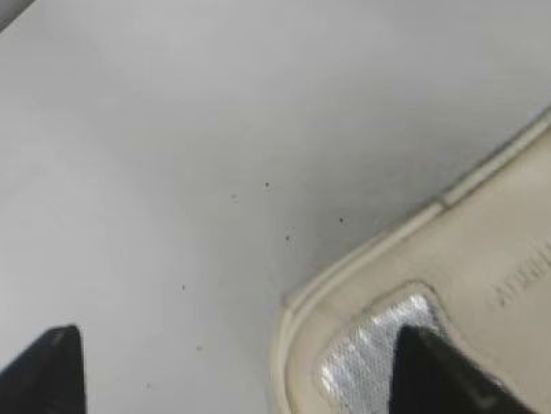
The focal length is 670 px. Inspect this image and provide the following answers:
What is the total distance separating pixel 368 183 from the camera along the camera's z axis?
353mm

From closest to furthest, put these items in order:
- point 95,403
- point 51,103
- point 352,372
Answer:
point 352,372 → point 95,403 → point 51,103

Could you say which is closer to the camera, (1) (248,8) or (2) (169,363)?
(2) (169,363)

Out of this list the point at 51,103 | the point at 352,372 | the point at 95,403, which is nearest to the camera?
the point at 352,372

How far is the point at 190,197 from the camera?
0.360 m

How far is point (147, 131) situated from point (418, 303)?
219mm

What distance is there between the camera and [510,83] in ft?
1.184

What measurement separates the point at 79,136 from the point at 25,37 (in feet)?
0.253

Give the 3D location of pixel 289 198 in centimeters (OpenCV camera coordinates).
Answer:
(0.7, -0.4, 35.4)

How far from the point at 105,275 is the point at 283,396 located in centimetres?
18.0

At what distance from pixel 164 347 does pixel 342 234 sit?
0.107m

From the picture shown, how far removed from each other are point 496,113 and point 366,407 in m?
0.212

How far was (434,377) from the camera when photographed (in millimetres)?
100

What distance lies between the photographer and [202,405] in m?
0.329

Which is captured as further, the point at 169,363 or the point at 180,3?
the point at 180,3

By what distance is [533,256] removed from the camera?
0.658ft

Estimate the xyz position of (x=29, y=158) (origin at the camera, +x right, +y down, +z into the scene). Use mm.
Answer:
(-140, -27, 375)

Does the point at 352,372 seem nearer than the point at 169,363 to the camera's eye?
Yes

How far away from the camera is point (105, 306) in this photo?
0.347 metres

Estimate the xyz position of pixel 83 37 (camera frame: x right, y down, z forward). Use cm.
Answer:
(-11.5, -10.1, 39.4)

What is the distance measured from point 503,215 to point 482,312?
29 millimetres

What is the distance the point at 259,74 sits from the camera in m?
0.377

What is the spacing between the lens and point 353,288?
0.200 metres
